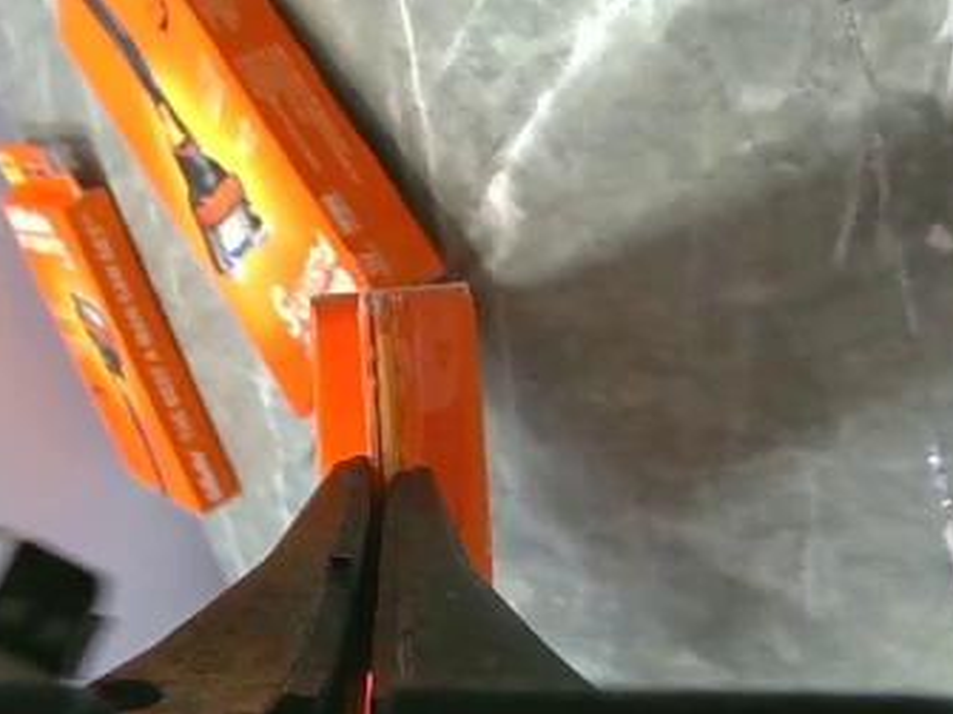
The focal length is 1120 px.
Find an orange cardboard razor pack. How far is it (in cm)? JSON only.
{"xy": [64, 217], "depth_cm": 52.1}
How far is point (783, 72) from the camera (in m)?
0.21
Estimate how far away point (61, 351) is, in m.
0.65
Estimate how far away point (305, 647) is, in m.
0.09
